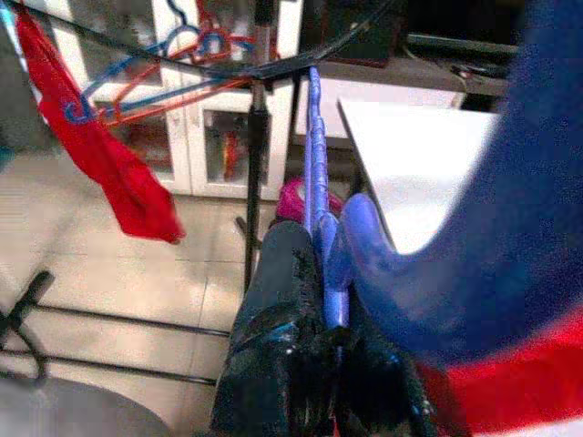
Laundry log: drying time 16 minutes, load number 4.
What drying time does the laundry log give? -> 16 minutes
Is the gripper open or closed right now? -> The gripper looks closed, with its jaws together around a blue hanger.
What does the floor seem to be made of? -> Glossy, light-coloured tiles
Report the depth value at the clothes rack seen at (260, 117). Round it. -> 23 inches.
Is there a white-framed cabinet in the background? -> Yes, there is a white-framed cabinet in the background.
